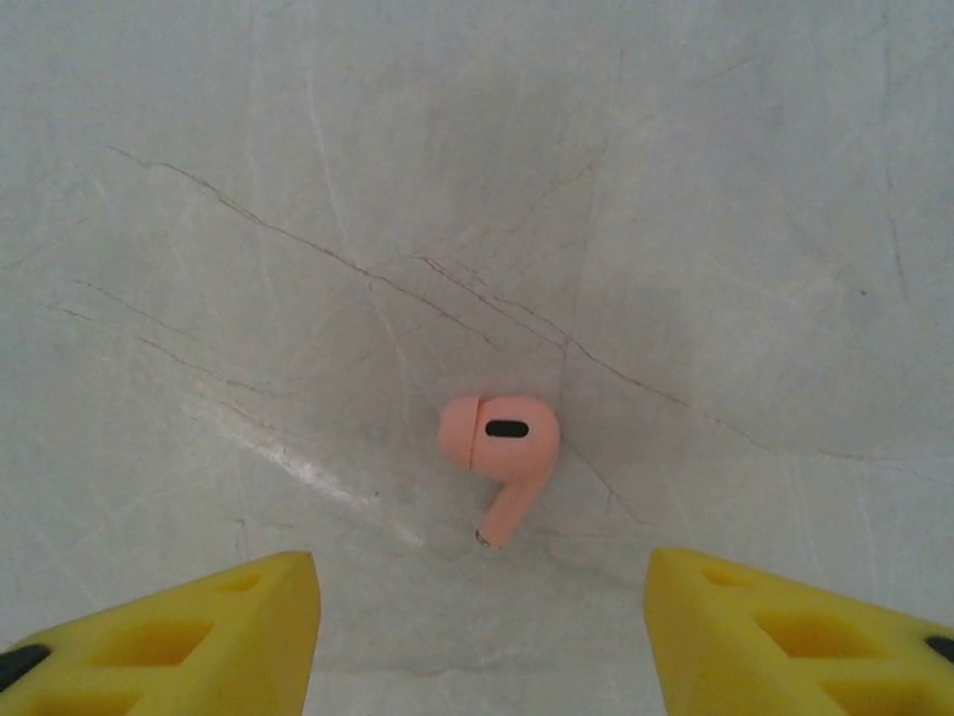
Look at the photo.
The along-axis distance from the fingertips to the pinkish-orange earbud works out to 1.4 cm.
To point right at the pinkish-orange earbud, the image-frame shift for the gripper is up.
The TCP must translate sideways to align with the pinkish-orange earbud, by 0.4 cm right.
